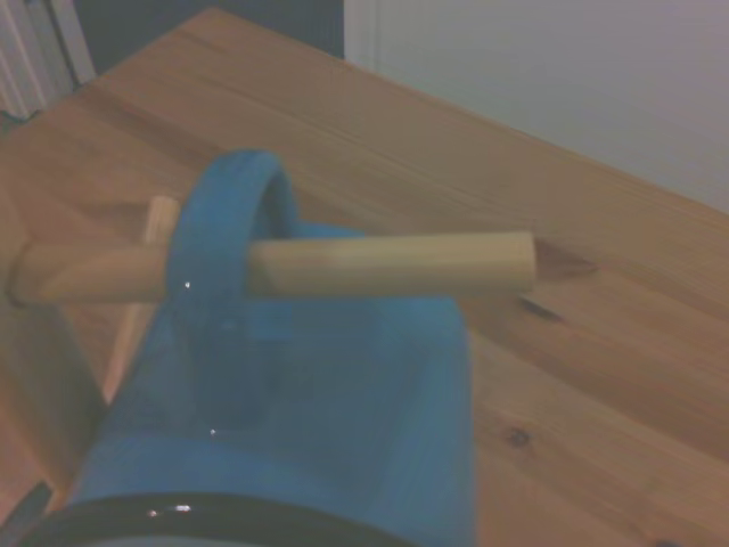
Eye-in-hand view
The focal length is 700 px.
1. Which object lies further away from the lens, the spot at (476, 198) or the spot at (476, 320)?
the spot at (476, 198)
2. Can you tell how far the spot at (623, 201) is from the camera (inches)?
roughly 17.0 in
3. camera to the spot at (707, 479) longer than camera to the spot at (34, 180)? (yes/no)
no
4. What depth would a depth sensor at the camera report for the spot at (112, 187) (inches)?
roughly 17.0 in
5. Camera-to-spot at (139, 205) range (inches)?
roughly 16.7 in
